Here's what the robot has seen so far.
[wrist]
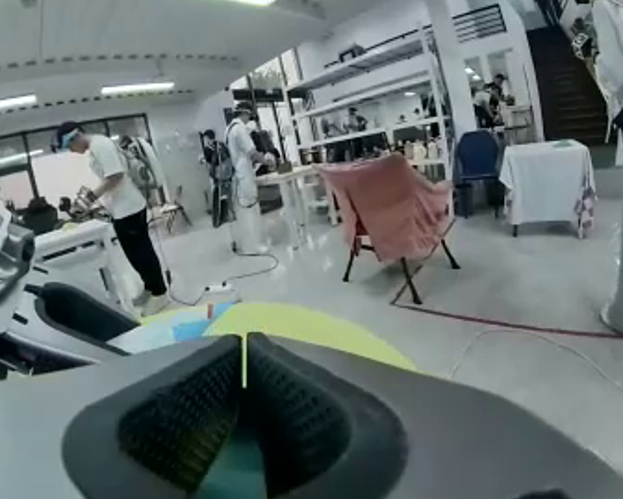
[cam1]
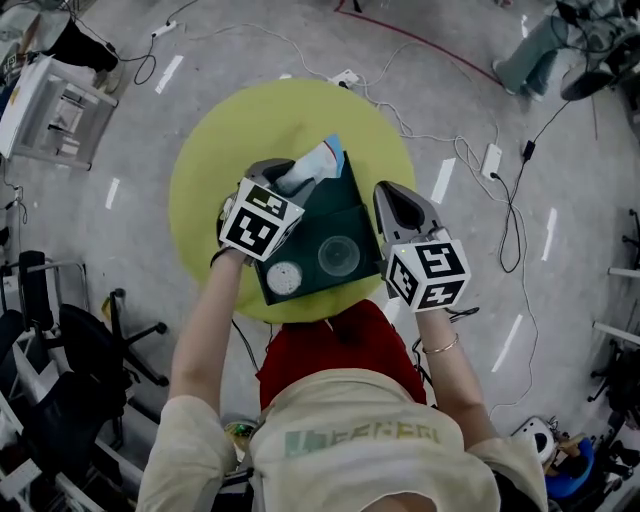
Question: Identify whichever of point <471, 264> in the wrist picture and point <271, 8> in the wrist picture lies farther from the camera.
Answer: I'd go with point <271, 8> in the wrist picture.

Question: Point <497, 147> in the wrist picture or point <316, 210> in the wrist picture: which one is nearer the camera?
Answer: That's point <497, 147> in the wrist picture.

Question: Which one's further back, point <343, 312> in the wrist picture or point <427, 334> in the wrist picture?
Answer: Point <343, 312> in the wrist picture, by depth.

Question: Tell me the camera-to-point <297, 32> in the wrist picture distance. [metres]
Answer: 3.64 meters, roughly.

